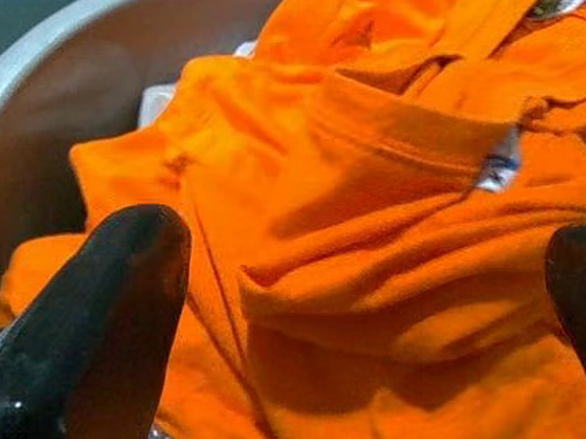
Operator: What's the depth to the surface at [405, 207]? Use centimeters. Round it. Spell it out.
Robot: seventeen centimetres
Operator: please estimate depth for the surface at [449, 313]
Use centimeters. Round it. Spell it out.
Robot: sixteen centimetres
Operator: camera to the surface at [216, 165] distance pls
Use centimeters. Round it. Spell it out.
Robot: twenty-one centimetres
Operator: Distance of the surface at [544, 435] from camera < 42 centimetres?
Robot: yes
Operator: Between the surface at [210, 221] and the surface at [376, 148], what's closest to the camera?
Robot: the surface at [376, 148]
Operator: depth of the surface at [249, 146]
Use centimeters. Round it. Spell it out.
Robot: twenty-two centimetres
